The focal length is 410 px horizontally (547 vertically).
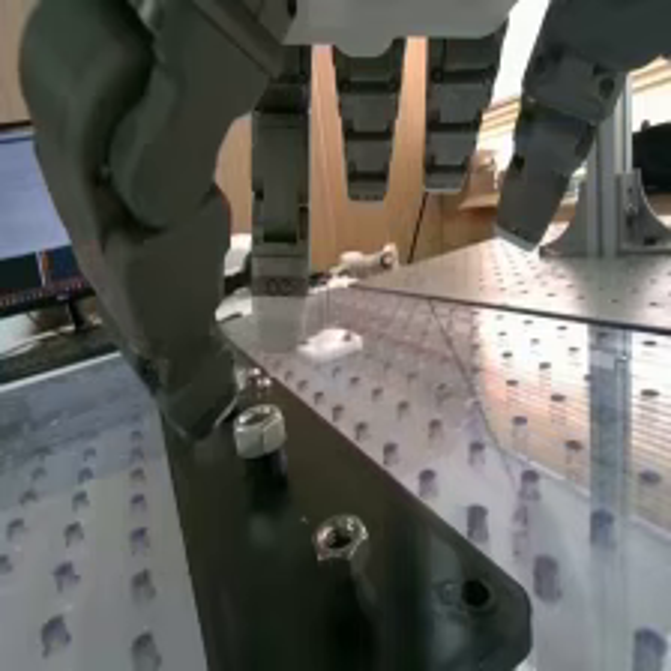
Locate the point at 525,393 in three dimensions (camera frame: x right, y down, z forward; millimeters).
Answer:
(88, 21, 193)

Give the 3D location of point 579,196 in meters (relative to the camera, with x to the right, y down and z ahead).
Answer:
(0.251, -0.109, 0.427)

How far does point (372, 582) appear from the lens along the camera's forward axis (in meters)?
0.106

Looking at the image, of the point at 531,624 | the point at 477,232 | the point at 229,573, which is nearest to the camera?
the point at 531,624

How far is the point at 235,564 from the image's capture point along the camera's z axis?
0.121m

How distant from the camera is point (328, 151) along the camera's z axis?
111.81 inches

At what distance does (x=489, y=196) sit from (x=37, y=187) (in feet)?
8.806

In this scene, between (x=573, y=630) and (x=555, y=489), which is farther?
(x=555, y=489)

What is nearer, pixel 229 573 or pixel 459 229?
pixel 229 573

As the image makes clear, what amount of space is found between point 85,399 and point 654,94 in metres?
2.569

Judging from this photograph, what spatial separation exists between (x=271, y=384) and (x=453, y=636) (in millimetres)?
172

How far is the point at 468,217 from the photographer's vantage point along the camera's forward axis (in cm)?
317.7

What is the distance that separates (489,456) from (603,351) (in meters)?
0.106

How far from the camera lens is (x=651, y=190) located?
1911 mm

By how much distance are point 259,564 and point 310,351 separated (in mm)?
183

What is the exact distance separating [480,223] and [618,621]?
325.3 centimetres

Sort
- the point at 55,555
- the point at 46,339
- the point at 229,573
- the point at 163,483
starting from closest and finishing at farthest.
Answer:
1. the point at 229,573
2. the point at 55,555
3. the point at 163,483
4. the point at 46,339

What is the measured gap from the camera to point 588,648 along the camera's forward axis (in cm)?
8.8

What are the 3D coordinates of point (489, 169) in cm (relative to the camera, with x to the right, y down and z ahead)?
(112.1, -92.9, 305.5)

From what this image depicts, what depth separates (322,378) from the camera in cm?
26.3

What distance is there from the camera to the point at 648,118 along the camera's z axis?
2.021 metres

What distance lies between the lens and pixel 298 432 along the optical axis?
0.188 m

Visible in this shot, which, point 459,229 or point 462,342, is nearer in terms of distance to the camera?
point 462,342
